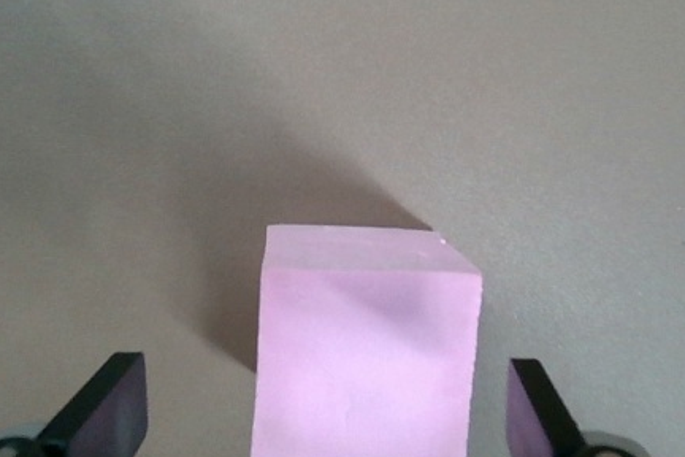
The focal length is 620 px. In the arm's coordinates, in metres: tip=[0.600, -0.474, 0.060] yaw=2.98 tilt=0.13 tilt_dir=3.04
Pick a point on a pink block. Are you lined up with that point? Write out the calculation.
Pink block: pixel (370, 311)
Going straight down, the gripper lands at: (327, 383)
Error right in the image ~ 0.012 m
Error up in the image ~ 0.019 m
Image right, in the arm's axes = (cos(yaw), sin(yaw)) = (cos(2.98), sin(2.98)) = (-0.987, 0.161)
Image up, in the arm's axes = (-sin(yaw), cos(yaw)) = (-0.161, -0.987)
Move = error right * image right + error up * image up = 0.012 * (-0.987, 0.161) + 0.019 * (-0.161, -0.987) = (-0.015, -0.017) m
New position = tip + move = (0.600, -0.474) + (-0.015, -0.017) = (0.585, -0.491) m
Length of the move = sqrt((-0.015)**2 + (-0.017)**2) = 0.023 m
Lined up (within 0.02 m)? 0.023 >= 0.02, so no
